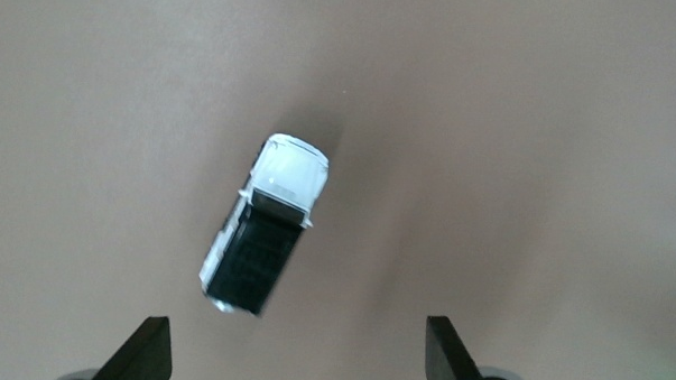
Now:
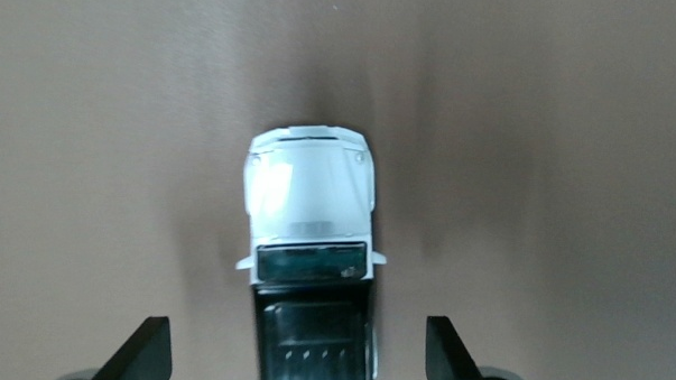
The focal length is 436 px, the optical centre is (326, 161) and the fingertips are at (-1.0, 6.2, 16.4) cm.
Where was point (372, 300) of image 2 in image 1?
[298, 241]
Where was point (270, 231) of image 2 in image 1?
[263, 183]
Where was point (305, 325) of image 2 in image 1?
[263, 235]
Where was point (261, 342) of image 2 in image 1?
[234, 235]
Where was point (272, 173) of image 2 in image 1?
[279, 155]
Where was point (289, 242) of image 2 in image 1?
[270, 193]
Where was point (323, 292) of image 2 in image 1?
[279, 221]
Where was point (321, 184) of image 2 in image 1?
[299, 173]
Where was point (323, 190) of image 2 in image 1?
[299, 176]
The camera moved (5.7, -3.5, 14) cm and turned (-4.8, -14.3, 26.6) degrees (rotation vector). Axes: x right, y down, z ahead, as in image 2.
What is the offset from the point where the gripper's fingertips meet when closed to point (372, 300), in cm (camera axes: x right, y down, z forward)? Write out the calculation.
In image 1: (298, 241)
Lens distortion: small
With the camera's turn undone = (298, 241) rotated by (4.8, 14.3, -26.6) degrees = (435, 185)
Shift in y = 185 - 300 = -115 px
Pixels from centre = 185 - 161 = 24 px
Depth = (focal length * move down - pixels from centre * move ahead) / shift = (436 * (-3.5) - 24 * 14) / (-115) = (-1526 - 336) / (-115) = -1862 / (-115) = 16.2 cm
Right of the camera = (x - centre x) * depth / focal length = (372 - 326) * 16.2 / 436 = 1.7 cm
Down from the camera = (y - centre y) * depth / focal length = (300 - 161) * 16.2 / 436 = 5.2 cm
Offset = (right, down, depth) - fingertips = (1.7, 5.2, 16.2) - (-1.0, 6.2, 16.4) = (2.7, -1.0, -0.2) cm
Between the fingers? maybe
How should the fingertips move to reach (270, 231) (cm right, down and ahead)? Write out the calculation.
In image 1: (263, 183)
Lens distortion: small
With the camera's turn undone = (263, 183) rotated by (4.8, 14.3, -26.6) degrees = (377, 148)
Shift in x = 377 - 270 = 107 px
Pixels from centre = 377 - 326 = 51 px
Depth = (focal length * move right - pixels from centre * move ahead) / shift = (436 * 5.7 - 51 * 14) / 107 = (2485.2 - 714) / 107 = 1771.2 / 107 = 16.6 cm
Right of the camera = (x - centre x) * depth / focal length = (270 - 326) * 16.6 / 436 = -2.1 cm
Down from the camera = (y - centre y) * depth / focal length = (231 - 161) * 16.6 / 436 = 2.7 cm
Offset = (right, down, depth) - fingertips = (-2.1, 2.7, 16.6) - (-1.0, 6.2, 16.4) = (-1.1, -3.5, 0.2) cm
Between the fingers? no
